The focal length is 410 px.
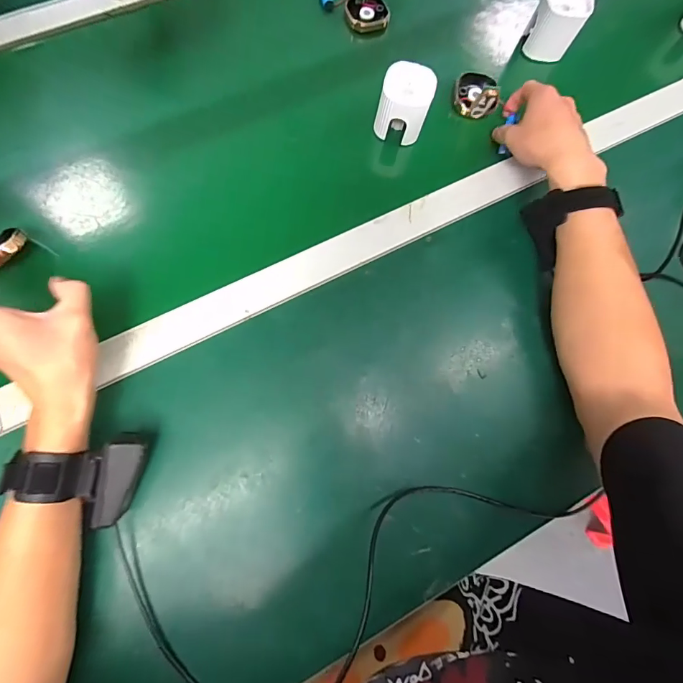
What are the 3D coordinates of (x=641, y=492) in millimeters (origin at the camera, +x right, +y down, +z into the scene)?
(191, 94, 278)

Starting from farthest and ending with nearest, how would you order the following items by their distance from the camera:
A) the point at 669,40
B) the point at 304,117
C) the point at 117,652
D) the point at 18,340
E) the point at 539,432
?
the point at 669,40 > the point at 304,117 > the point at 539,432 > the point at 117,652 > the point at 18,340

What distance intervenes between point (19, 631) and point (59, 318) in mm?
214

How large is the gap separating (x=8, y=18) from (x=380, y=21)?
47.3cm

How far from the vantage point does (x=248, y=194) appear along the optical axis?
48.9 cm

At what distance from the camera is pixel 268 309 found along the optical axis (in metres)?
0.407

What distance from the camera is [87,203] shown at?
0.421 meters

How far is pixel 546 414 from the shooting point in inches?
16.09

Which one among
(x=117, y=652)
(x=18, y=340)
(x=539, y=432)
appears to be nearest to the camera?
(x=18, y=340)

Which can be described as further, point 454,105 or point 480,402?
point 454,105

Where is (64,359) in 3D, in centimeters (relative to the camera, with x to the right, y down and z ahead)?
(-21.1, 1.2, 30.7)

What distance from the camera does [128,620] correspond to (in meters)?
0.347

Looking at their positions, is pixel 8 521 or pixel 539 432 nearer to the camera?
pixel 8 521

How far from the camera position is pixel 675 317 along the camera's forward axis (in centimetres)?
47.5

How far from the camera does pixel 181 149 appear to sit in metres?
0.457

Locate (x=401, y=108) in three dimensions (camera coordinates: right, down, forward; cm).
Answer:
(6.6, -26.0, 43.3)

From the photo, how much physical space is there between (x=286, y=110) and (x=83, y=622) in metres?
0.549

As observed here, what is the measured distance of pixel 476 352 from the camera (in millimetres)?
421

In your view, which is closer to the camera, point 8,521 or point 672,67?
point 8,521

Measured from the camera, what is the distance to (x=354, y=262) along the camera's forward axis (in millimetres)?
429

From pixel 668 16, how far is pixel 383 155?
49.1 cm

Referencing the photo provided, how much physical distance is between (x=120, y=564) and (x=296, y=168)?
44.8 cm

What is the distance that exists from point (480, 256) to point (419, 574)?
31.0 cm
